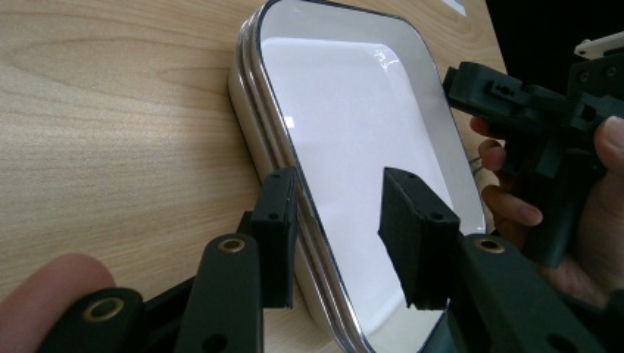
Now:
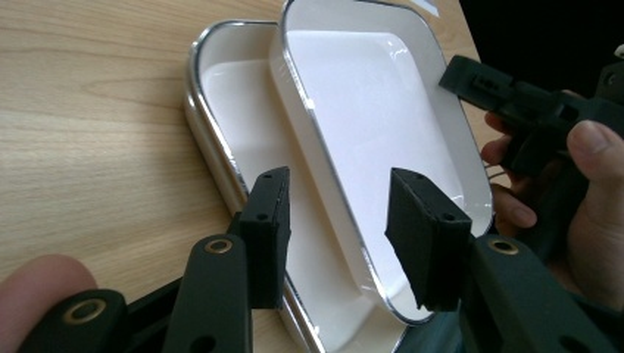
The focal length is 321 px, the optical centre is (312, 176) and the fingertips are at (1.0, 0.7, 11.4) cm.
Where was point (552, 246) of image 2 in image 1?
[567, 241]
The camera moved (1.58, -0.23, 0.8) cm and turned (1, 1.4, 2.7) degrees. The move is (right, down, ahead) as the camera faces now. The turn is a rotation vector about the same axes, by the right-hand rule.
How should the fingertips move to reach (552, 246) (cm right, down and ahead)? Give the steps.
In image 1: (567, 241)
Lens distortion: too large to triangulate
Estimated depth ≈ 21.2 cm
Right of the camera ≈ 16.1 cm
Down from the camera ≈ 4.7 cm
Offset = (right, down, depth) - fingertips = (16.1, 4.7, 21.2) - (1.0, 0.7, 11.4) = (15.1, 4.0, 9.8) cm
Between the fingers? no
